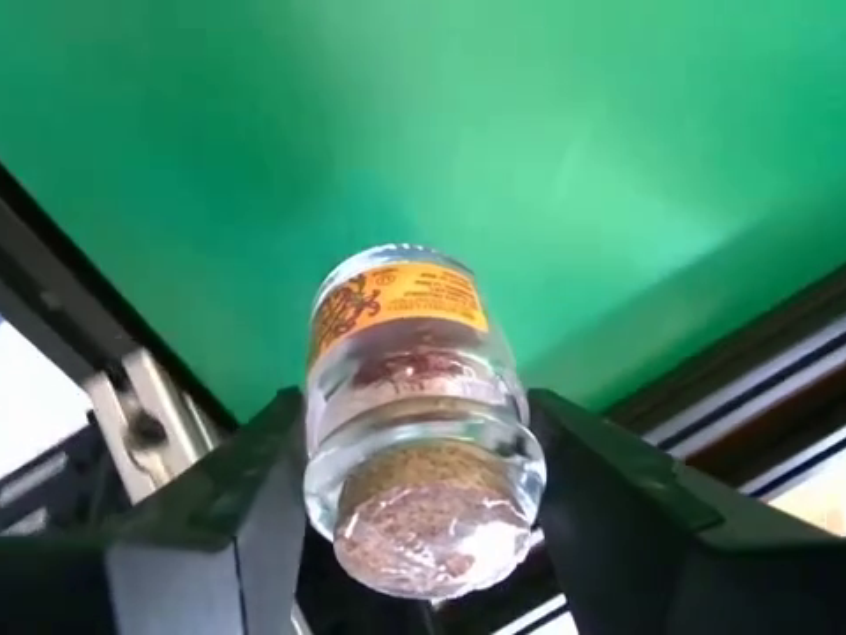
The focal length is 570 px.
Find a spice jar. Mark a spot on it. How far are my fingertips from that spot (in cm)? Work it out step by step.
Where the fingertips would meet: pixel (432, 413), depth ≈ 10.9 cm
Spice jar: pixel (423, 473), depth ≈ 7.9 cm
Ahead = object depth − fingertip depth = 7.9 − 10.9 = -3.0 cm
Right of the fingertips ≈ -0.4 cm
Down from the fingertips ≈ 0.3 cm
Total distance = √(ahead² + right² + down²) = √((-3.0)² + (-0.4)² + 0.3²) = 3.0 cm
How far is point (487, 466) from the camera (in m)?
0.082
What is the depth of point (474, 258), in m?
0.161
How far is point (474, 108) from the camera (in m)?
0.141
